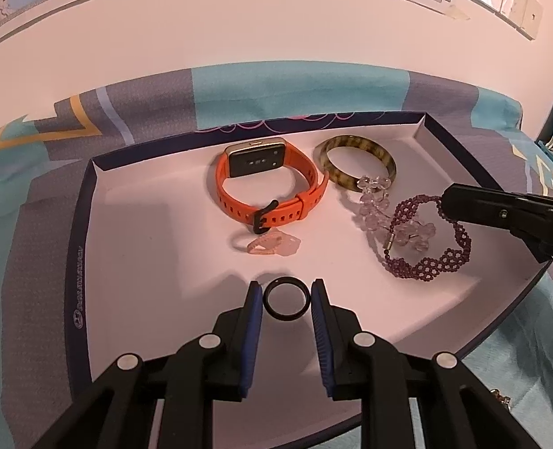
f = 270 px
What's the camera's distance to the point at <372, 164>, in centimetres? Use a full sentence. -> In this image, the depth of the point at <372, 164> is roughly 21.0 cm.
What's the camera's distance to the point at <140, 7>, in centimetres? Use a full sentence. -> In this image, the depth of the point at <140, 7> is roughly 15.9 cm.
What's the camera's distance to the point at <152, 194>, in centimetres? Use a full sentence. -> In this image, the depth of the point at <152, 194> is roughly 17.4 cm.
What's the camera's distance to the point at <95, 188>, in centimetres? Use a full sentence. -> In this image, the depth of the point at <95, 188> is roughly 15.6 cm.
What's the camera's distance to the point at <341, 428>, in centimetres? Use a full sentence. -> In this image, the depth of the point at <341, 428> is roughly 7.7 cm.
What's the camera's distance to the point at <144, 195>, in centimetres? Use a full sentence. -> In this image, the depth of the point at <144, 195> is roughly 17.3 cm.
